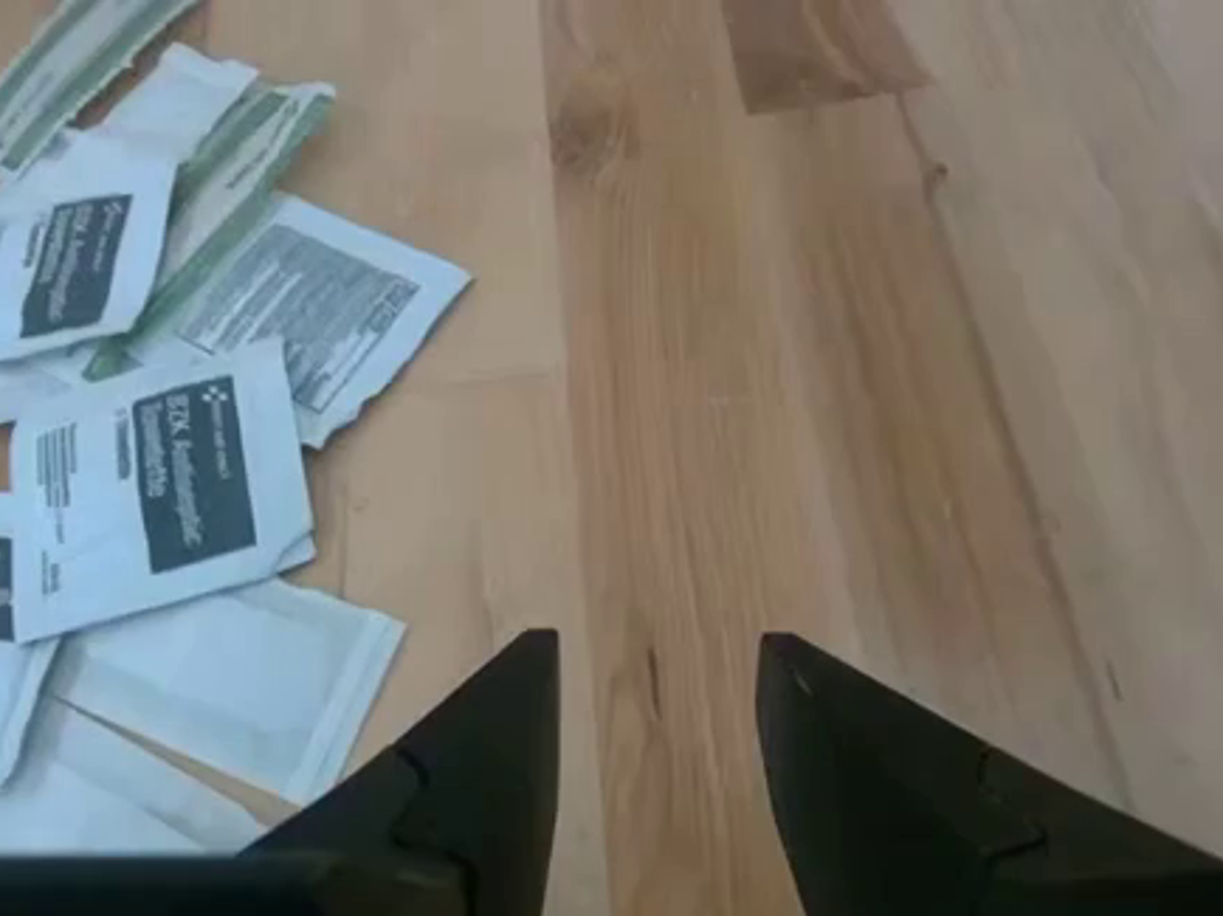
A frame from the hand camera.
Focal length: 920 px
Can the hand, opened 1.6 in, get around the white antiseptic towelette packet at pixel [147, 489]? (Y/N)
N
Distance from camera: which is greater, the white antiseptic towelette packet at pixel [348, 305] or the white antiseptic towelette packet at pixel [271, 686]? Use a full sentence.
Given the white antiseptic towelette packet at pixel [348, 305] and the white antiseptic towelette packet at pixel [271, 686], the farther one from the lens is the white antiseptic towelette packet at pixel [348, 305].
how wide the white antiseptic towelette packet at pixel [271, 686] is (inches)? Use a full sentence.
The white antiseptic towelette packet at pixel [271, 686] is approximately 1.2 in in width.
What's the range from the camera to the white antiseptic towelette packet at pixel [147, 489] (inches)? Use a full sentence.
The camera sees the white antiseptic towelette packet at pixel [147, 489] at a depth of 6.8 in.
